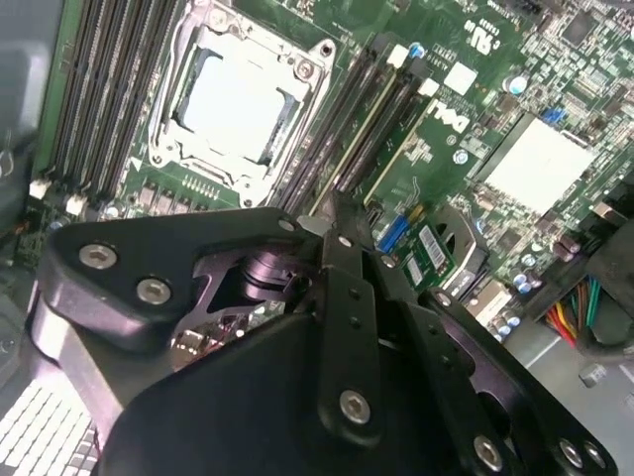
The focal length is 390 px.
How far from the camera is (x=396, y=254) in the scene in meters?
0.225

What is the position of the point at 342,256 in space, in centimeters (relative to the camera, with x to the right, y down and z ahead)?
(0.8, 0.7, 12.2)

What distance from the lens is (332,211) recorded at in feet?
0.509

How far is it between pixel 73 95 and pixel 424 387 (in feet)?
0.713

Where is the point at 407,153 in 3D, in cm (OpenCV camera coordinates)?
(5.1, -4.6, 21.9)

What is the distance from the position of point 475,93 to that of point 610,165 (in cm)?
9.3

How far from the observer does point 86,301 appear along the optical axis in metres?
0.068

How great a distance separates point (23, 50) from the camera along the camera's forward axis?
179mm

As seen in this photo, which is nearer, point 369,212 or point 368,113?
point 368,113

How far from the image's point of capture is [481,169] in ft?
0.726

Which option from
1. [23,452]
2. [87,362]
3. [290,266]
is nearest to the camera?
[87,362]

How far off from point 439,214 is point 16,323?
9.23 inches

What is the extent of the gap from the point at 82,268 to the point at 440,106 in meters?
0.189

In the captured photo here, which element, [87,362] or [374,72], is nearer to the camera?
[87,362]

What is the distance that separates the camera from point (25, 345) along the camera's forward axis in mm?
80

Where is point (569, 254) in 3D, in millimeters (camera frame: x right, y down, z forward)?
(154, 12, 236)

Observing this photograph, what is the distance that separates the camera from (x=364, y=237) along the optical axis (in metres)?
0.143

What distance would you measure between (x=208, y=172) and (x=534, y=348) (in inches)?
9.37

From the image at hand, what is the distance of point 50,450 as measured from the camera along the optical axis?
187mm

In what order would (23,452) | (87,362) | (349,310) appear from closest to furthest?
(87,362)
(349,310)
(23,452)

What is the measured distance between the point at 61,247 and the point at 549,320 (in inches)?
10.41

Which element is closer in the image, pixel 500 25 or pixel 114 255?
pixel 114 255

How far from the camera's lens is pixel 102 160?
21.9 cm
